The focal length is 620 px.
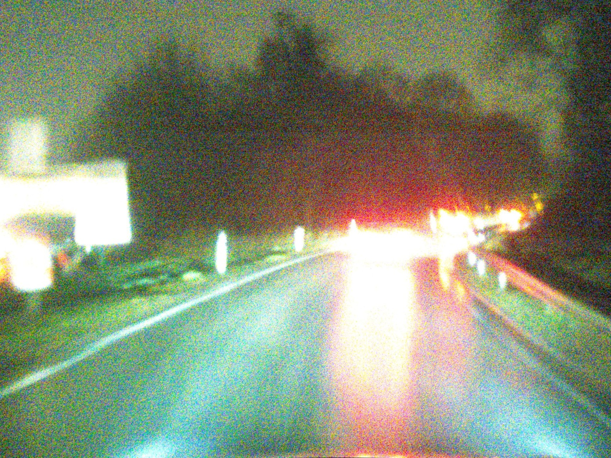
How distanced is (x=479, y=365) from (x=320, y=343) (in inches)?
80.5

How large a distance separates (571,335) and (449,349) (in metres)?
1.94

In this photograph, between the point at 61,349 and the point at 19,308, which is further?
the point at 19,308

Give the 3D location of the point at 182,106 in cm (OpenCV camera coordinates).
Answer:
(-817, -778, 4146)

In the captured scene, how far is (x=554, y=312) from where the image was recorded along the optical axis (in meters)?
9.83

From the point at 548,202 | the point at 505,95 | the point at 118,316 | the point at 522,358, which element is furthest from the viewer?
the point at 505,95

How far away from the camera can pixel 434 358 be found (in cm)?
717

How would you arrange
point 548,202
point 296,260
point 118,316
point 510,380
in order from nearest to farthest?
1. point 510,380
2. point 118,316
3. point 296,260
4. point 548,202

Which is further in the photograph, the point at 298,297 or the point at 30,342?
the point at 298,297

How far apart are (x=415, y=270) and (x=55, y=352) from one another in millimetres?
13257

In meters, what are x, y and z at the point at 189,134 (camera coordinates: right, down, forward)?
(-7.71, -6.06, 41.63)

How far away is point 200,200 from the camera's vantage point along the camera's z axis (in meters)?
34.8

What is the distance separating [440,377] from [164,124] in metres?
36.4

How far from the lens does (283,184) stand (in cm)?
3585

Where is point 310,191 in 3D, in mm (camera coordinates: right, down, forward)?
(322, -2335, 40353)

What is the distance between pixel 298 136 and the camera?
40642mm

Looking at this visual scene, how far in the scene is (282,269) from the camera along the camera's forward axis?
19647mm

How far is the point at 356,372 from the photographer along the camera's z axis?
21.3 feet

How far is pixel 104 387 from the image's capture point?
19.1ft

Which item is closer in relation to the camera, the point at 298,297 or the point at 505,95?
the point at 298,297

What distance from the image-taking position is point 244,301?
11908mm

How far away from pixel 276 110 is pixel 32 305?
30.8 m

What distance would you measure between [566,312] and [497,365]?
3076 millimetres
